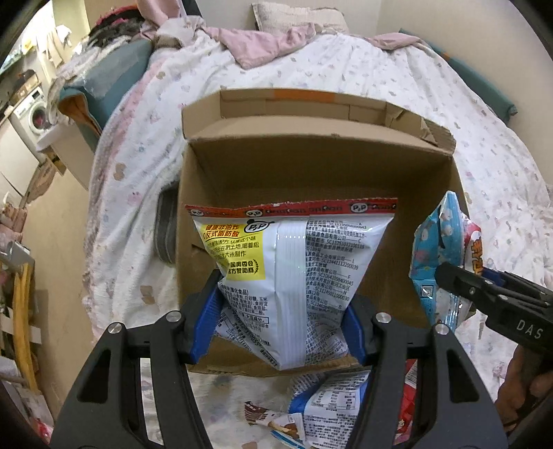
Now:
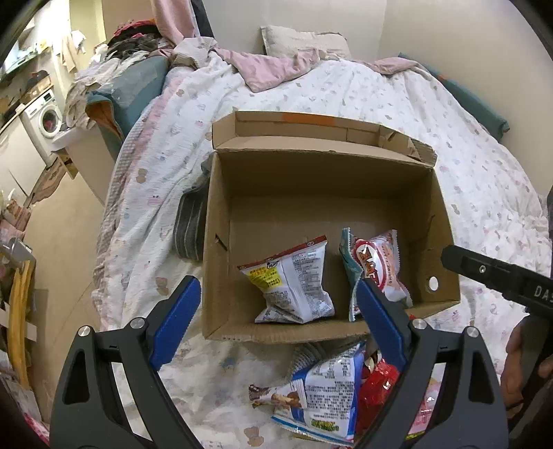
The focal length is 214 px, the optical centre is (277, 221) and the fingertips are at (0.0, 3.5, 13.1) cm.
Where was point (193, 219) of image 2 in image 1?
[173, 219]
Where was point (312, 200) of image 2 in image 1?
[311, 192]
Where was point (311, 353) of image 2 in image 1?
[313, 375]
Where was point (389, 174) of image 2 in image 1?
[402, 161]
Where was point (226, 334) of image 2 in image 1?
[212, 366]
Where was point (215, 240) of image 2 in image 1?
[192, 251]
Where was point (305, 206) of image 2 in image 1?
[302, 199]
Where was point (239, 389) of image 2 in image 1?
[235, 405]
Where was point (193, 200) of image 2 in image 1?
[172, 199]
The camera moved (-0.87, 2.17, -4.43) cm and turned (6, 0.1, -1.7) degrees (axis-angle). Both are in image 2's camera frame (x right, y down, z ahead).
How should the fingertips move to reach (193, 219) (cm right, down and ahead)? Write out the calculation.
In image 1: (173, 219)
Lens distortion: too large to triangulate
Depth ≈ 27.6 cm
Right of the camera ≈ -11.6 cm
Down from the camera ≈ -0.4 cm
From the fingertips = (right, down, depth) − fingertips = (-11.6, -0.4, 27.6) − (0.0, 3.5, 13.1) = (-11.6, -3.9, 14.5) cm
Would the fingertips close on that exact spot? no
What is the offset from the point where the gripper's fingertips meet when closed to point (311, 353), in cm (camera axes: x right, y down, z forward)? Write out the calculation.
In image 1: (313, 375)
Lens distortion: too large to triangulate
Depth ≈ 19.5 cm
Right of the camera ≈ 3.7 cm
Down from the camera ≈ 14.1 cm
From the fingertips = (right, down, depth) − fingertips = (3.7, 14.1, 19.5) − (0.0, 3.5, 13.1) = (3.7, 10.6, 6.4) cm
Would the fingertips close on that exact spot? no
